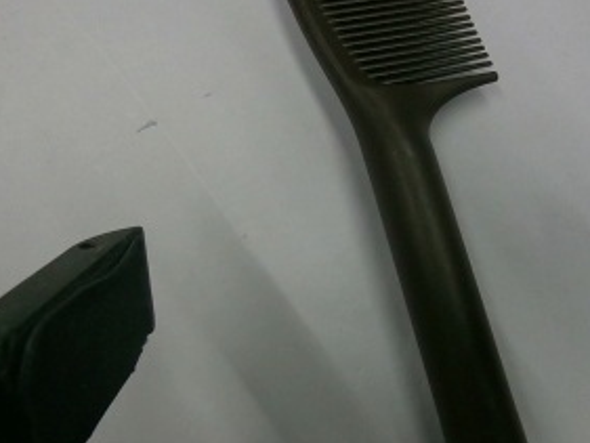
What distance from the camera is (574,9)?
5.35 inches

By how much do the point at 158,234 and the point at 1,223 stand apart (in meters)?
0.042

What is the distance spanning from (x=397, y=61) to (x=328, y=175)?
0.122 feet

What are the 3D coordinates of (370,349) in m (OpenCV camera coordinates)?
(0.021, 0.035, 0.124)

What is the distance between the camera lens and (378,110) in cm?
11.9

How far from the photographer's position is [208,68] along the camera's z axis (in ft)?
0.443

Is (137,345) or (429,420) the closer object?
(137,345)

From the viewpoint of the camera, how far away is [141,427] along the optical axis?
12.2 cm

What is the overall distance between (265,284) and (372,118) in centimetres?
5.3

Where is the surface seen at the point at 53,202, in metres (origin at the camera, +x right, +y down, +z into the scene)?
(-0.066, -0.005, 0.130)

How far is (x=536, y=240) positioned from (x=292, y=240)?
0.070 m

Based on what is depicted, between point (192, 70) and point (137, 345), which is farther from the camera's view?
point (192, 70)

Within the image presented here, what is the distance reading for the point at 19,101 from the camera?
13.4cm

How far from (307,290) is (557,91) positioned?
0.097 m

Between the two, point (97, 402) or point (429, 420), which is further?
point (429, 420)

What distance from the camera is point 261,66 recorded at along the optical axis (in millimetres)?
135

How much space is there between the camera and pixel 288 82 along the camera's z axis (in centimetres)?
13.4

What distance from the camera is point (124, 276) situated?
0.256ft

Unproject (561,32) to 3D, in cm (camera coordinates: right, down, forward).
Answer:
(8.4, -5.9, 13.5)

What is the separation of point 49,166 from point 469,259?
0.120 meters

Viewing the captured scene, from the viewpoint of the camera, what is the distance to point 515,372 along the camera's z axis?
12.2cm
